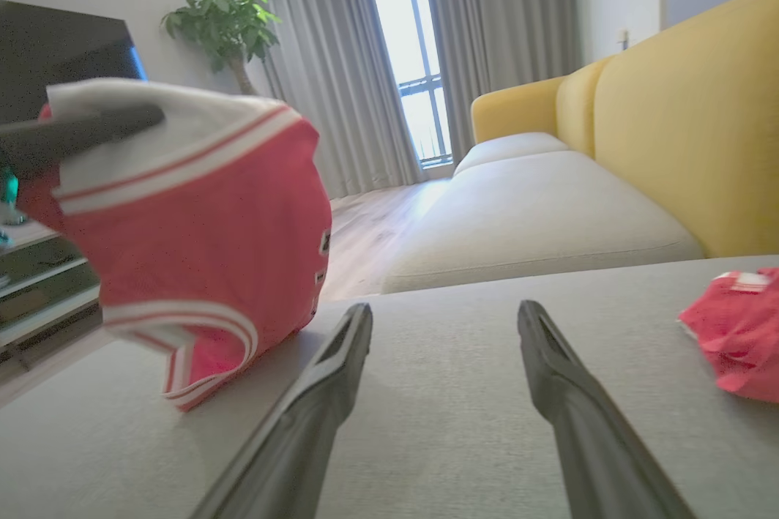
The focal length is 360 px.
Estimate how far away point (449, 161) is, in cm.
373.8
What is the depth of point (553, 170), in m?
1.09
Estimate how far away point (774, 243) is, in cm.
48.5
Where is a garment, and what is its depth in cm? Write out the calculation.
Location: (197, 234)
Opposite edges: (91, 266), (300, 115)
Span in pixels = √((300 - 91)² + (266 - 115)²) = 258 px
Physical span ≈ 16.5 cm
Depth = focal length · physical span / span in pixels = 360 · 16.5 / 258 = 23.0 cm
